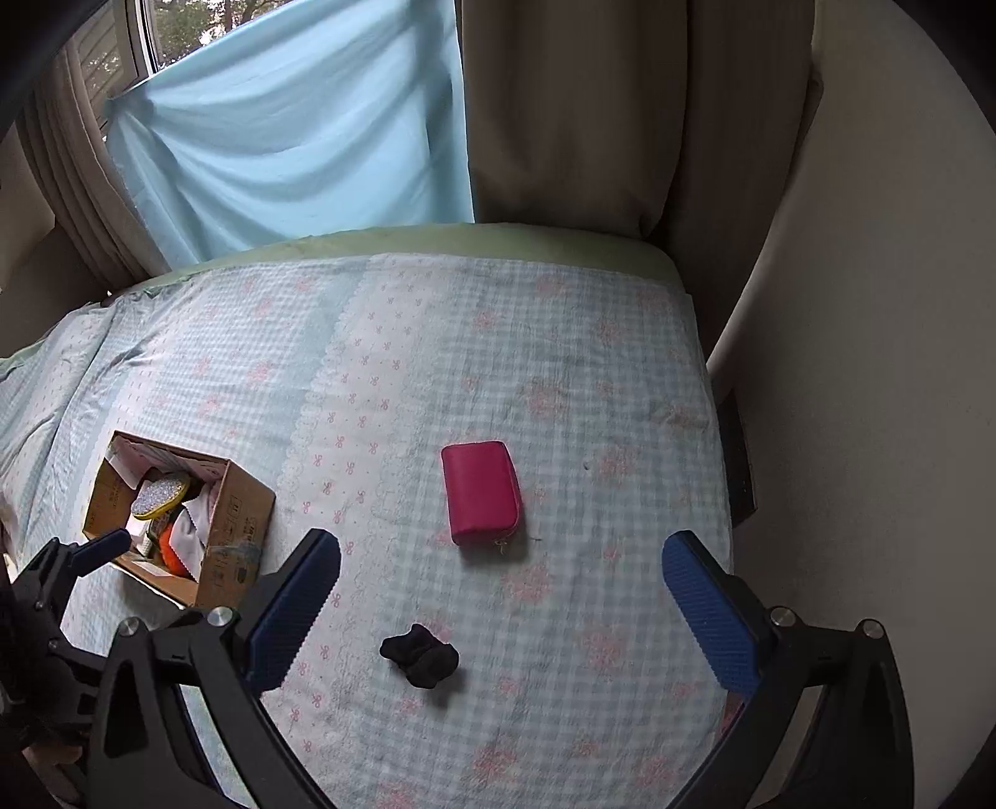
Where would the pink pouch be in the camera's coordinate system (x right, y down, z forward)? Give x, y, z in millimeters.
(-20, 46, 375)
